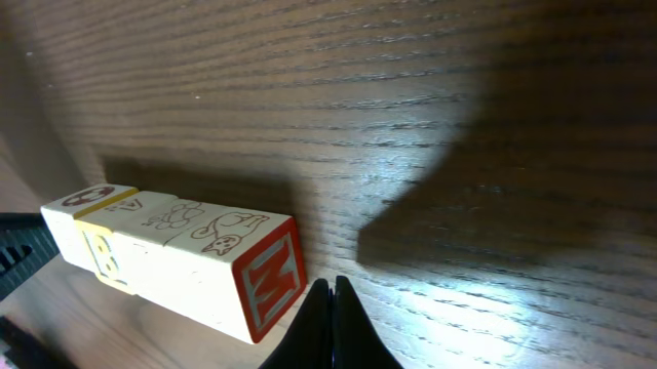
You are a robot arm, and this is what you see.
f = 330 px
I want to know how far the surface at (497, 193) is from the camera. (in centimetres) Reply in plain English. From where the picture was taken, the surface at (497, 193) is about 7.5 cm away.
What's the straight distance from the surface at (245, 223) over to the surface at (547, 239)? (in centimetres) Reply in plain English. The 3D distance between the surface at (245, 223) and the surface at (547, 239) comes to 8.4 cm.
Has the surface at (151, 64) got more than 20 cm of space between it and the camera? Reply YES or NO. NO
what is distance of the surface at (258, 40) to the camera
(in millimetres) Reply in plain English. The estimated depth of the surface at (258, 40) from the camera is 92 mm.
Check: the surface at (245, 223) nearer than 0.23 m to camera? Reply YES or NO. YES
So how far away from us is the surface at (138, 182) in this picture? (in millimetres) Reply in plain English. The z-distance from the camera to the surface at (138, 182) is 154 mm.
